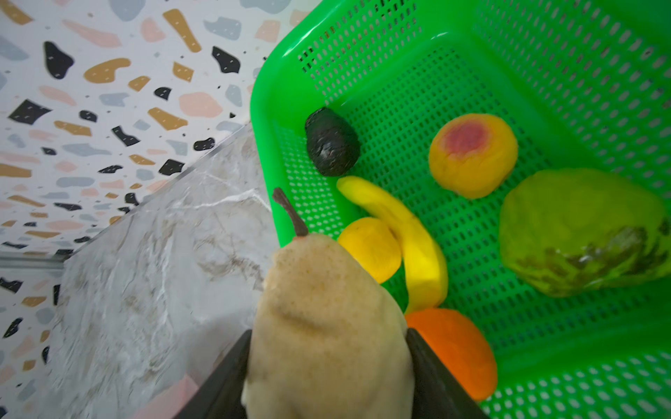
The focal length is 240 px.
1. Viewed in portrait after an anticlockwise quarter-turn, does the bumpy green fruit at column 585, row 227 lie toward the bottom or top?
top
2. When passing the banana over to the bumpy green fruit at column 585, row 227, does the object travel rightward in the photo?
yes
3. Does `assert z(the bumpy green fruit at column 585, row 227) >= z(the banana)` pass, with z the distance along the camera's optical axis?
no
4. Picture a shutter sliding up over the image from the bottom. Which gets covered first: the banana or the dark avocado?
the banana
